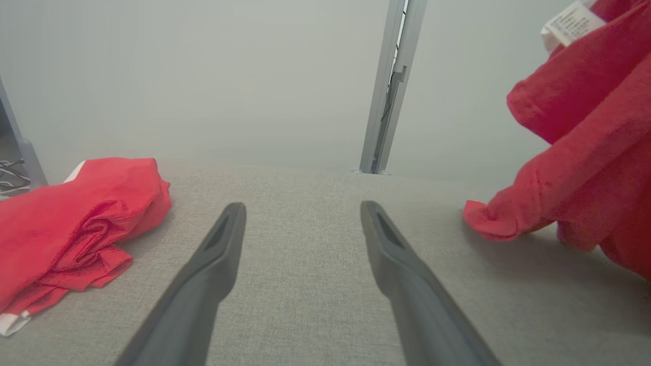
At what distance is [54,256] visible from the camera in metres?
0.20

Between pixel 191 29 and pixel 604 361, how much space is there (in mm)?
772

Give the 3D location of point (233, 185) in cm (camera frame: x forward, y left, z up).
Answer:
(36.9, 12.0, -0.3)

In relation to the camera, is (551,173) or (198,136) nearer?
(551,173)

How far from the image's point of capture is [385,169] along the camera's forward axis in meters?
0.76

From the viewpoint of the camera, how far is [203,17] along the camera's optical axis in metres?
0.58

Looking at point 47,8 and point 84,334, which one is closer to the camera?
point 84,334

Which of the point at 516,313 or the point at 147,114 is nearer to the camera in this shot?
the point at 516,313

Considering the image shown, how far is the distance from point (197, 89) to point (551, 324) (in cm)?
71.6

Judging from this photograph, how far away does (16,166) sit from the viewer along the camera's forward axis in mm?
983

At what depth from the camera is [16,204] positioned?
0.747ft

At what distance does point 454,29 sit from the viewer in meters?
0.60

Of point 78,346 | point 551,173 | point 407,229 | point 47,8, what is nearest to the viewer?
point 78,346

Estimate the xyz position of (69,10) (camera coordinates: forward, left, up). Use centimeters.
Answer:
(56.9, 55.0, 37.4)

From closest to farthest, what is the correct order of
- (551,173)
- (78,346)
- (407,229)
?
1. (78,346)
2. (551,173)
3. (407,229)

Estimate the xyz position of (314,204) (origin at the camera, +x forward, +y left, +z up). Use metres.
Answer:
(0.341, 0.014, -0.026)

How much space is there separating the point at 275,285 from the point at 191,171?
245 millimetres

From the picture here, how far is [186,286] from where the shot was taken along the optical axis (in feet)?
0.22

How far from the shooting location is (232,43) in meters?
0.61

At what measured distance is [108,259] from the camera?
0.22m

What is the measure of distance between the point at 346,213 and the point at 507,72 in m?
0.55

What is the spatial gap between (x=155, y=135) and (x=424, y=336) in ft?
2.63

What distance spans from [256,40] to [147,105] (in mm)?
313
